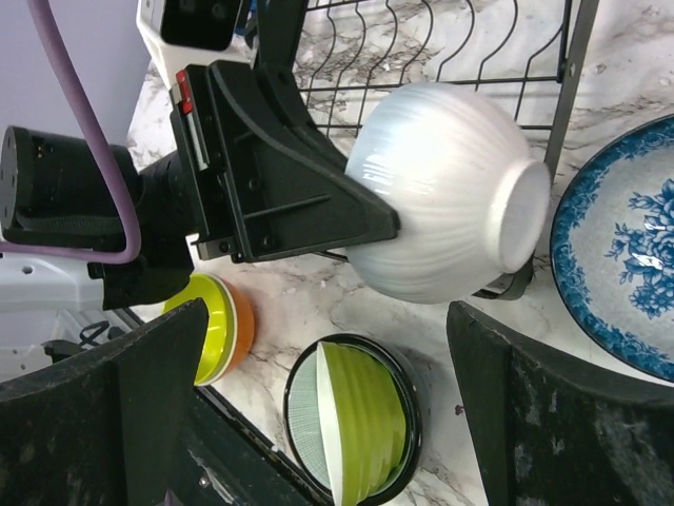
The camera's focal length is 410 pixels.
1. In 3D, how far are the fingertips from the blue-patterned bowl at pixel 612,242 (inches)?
7.0 inches.
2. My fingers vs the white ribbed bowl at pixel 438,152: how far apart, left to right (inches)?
Right by 1.9 inches.
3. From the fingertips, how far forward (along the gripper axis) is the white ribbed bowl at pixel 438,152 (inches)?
2.5 inches.
